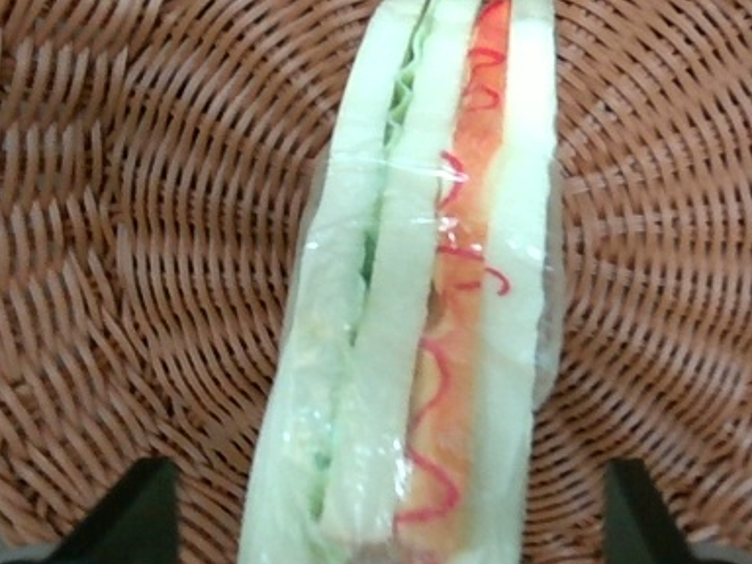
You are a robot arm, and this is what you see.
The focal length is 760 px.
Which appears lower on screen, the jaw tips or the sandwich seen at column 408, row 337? the jaw tips
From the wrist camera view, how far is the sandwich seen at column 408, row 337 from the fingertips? 37 mm
